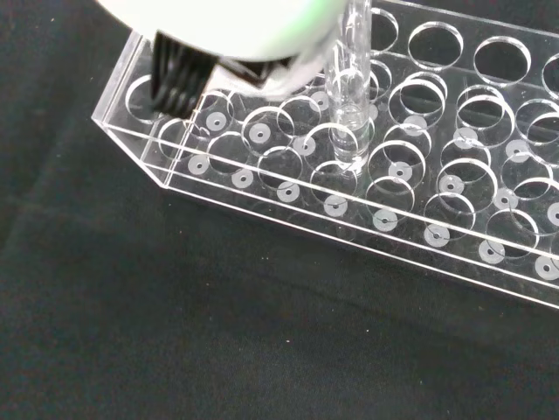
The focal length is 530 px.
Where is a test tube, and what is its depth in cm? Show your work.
Position in the image: (348, 65)
Edges: (326, 85), (370, 85)
Apparent size = 370 - 326 = 44 px
Real size ≈ 1.6 cm
Distance = focal length · real size / apparent size = 530 · 1.6 / 44 = 19.3 cm
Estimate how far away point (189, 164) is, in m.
0.267
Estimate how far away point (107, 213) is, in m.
0.268
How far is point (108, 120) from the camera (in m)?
0.204
